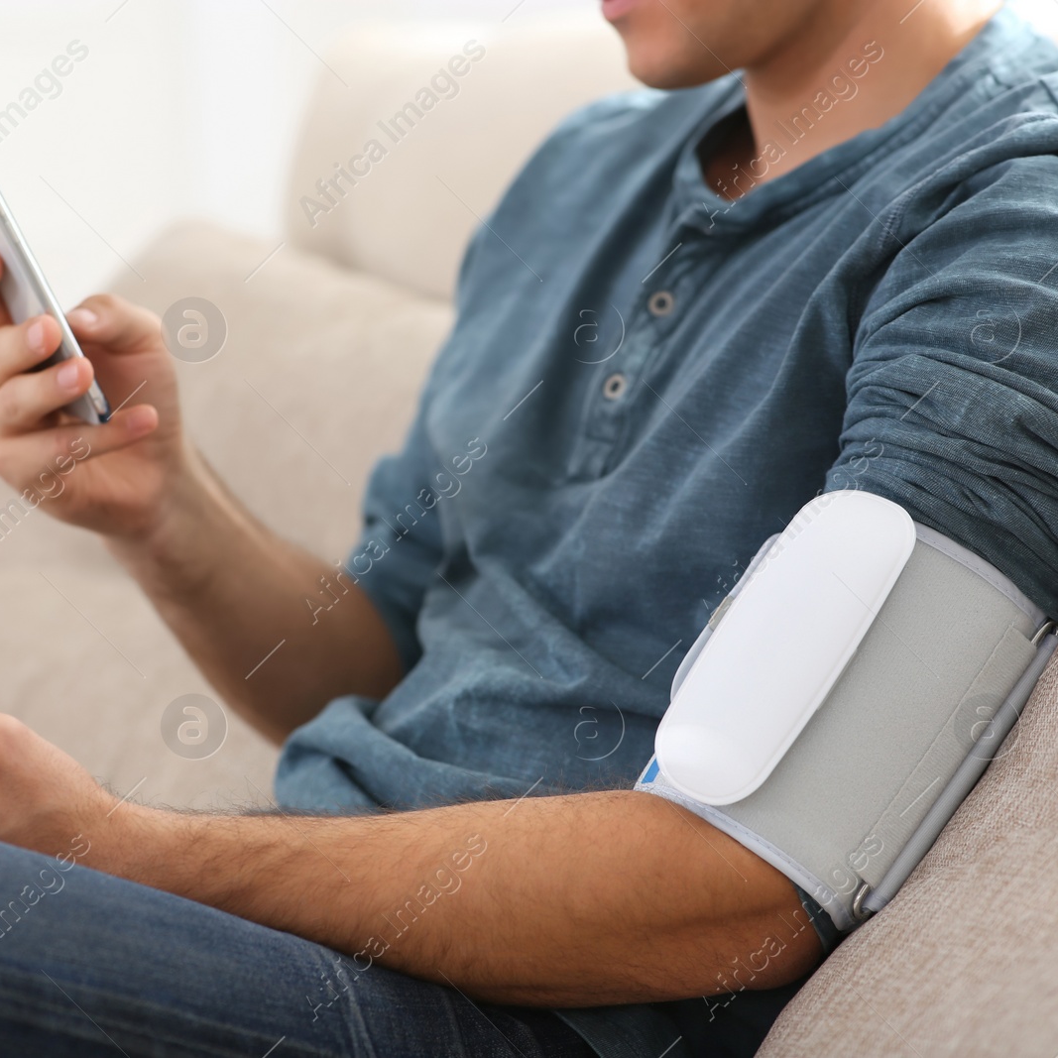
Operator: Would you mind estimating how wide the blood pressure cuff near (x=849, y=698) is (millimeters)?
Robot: 131mm
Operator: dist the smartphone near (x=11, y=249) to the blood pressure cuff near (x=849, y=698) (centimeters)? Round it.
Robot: 42cm
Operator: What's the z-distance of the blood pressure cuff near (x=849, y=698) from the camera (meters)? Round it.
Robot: 0.64m
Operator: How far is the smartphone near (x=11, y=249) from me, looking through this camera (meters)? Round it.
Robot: 0.81m
